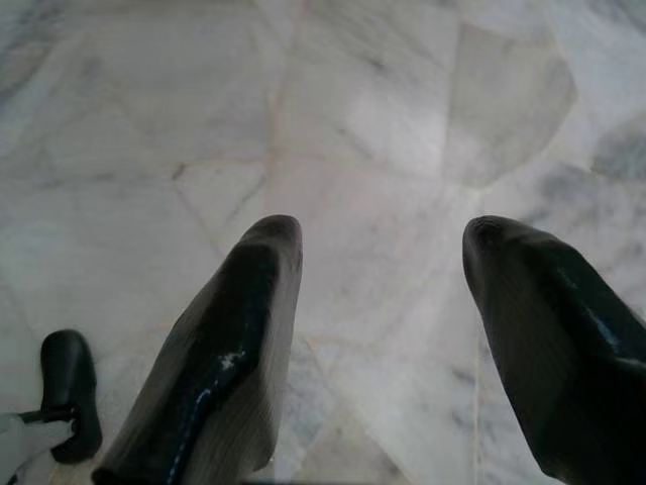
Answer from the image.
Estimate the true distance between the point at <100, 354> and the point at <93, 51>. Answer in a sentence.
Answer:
Taking depth into account, the point at <100, 354> and the point at <93, 51> are 597 millimeters apart.
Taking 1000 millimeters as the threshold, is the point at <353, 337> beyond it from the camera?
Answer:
no
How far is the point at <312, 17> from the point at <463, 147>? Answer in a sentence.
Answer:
Between the point at <312, 17> and the point at <463, 147>, the distance is 399 millimeters.
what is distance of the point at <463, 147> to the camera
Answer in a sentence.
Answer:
The distance between the lens and the point at <463, 147> is 769 millimeters.
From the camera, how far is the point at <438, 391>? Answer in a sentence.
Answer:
The range from the camera to the point at <438, 391> is 662 millimeters.
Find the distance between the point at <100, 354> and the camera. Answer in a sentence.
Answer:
The camera depth at the point at <100, 354> is 636 millimeters.
